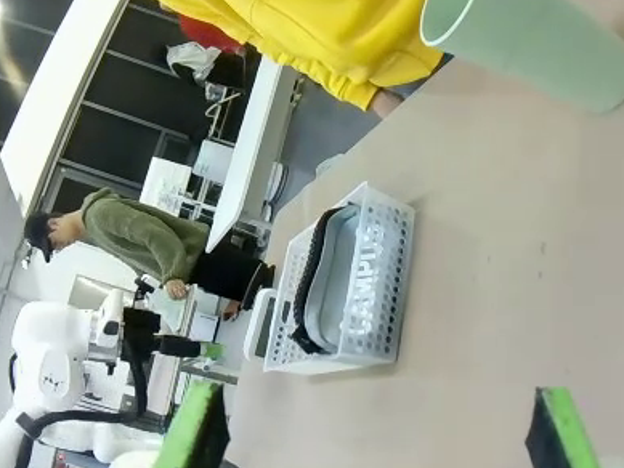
Which is nearer in depth, the spot at pixel (x=53, y=188) or the spot at pixel (x=87, y=316)? spot at pixel (x=87, y=316)
Which is nearer in depth, the spot at pixel (x=114, y=337) or the spot at pixel (x=26, y=106)? spot at pixel (x=114, y=337)
Which is nearer in depth, the spot at pixel (x=76, y=167) or the spot at pixel (x=467, y=444)? spot at pixel (x=467, y=444)
Depth to the spot at pixel (x=76, y=58), please. I need it in feet. Just the number. 20.1
If you measured straight from the spot at pixel (x=467, y=444) to the spot at pixel (x=26, y=106) with a ruler, what would you get? I need it in feet. Just the number. 22.4
